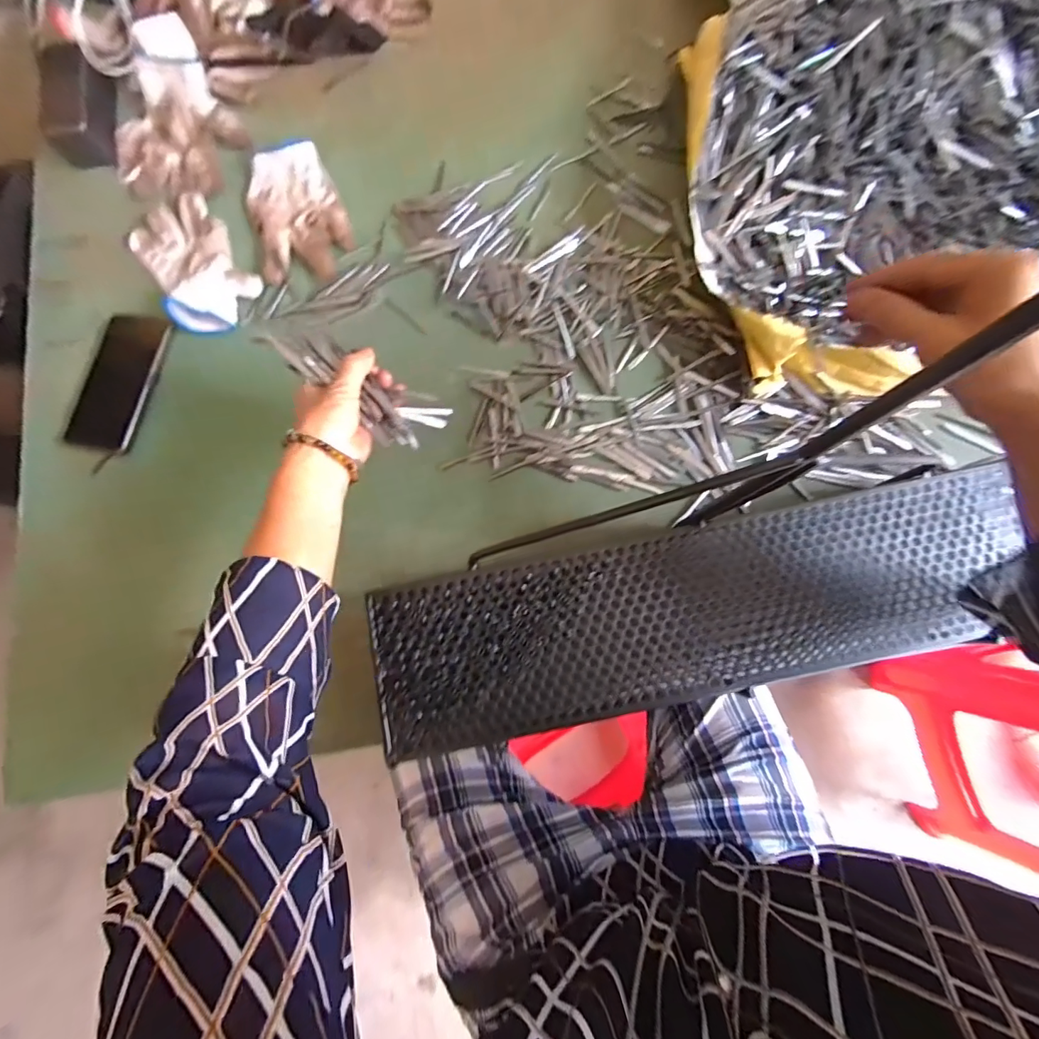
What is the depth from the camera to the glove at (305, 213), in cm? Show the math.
Edge pixels: (286, 143), (323, 281)
Physical span across the view ≈ 17.1 cm
Span in the image = √((323 − 286)² + (281 − 143)²) = 143 px
Focal length ≈ 460 px
Distance from the camera = focal length × physical span / span in the image = 460 × 17.1 / 143 = 55.0 cm
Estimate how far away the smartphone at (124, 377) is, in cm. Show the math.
Edge pixels: (146, 315), (92, 450)
Physical span across the view ≈ 16.2 cm
Span in the image = √((146 − 92)² + (450 − 315)²) = 145 px
Distance from the camera = focal length × physical span / span in the image = 460 × 16.2 / 145 = 51.4 cm
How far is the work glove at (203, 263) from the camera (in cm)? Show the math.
Edge pixels: (156, 206), (235, 327)
Physical span across the view ≈ 16.6 cm
Span in the image = √((235 − 156)² + (327 − 206)²) = 145 px
Distance from the camera = focal length × physical span / span in the image = 460 × 16.6 / 145 = 52.7 cm
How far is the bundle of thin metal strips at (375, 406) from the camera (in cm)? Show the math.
Edge pixels: (266, 332), (437, 430)
Physical span across the view ≈ 17.5 cm
Span in the image = √((437 − 266)² + (430 − 332)²) = 197 px
Distance from the camera = focal length × physical span / span in the image = 460 × 17.5 / 197 = 40.9 cm
